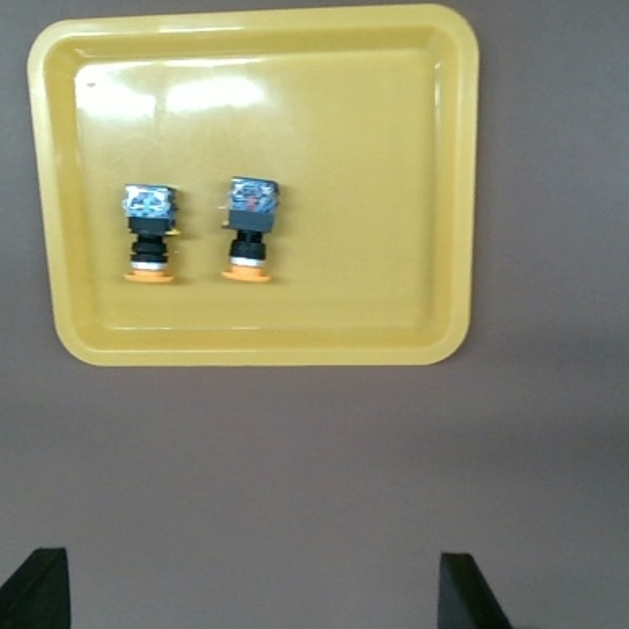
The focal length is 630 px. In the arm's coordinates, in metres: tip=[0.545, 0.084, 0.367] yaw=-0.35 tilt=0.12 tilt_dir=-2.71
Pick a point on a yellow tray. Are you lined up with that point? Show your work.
Yellow tray: at (343, 105)
Where the gripper would land: (323, 318)
Error right in the picture ≈ 0.015 m
Error up in the picture ≈ 0.168 m
Picture right, in the arm's axes = (cos(yaw), sin(yaw)) = (cos(-0.35), sin(-0.35)) = (0.939, -0.343)
Picture up, in the arm's axes = (-sin(yaw), cos(yaw)) = (0.343, 0.939)
Move = error right × picture right + error up × picture up = 0.015 × (0.939, -0.343) + 0.168 × (0.343, 0.939) = (0.072, 0.153) m
Goal = tip + move = (0.545, 0.084) + (0.072, 0.153) = (0.617, 0.237) m
Length of the move = √(0.072² + 0.153²) = 0.169 m
Lined up (within 0.02 m)? 0.169 ≥ 0.02, so no
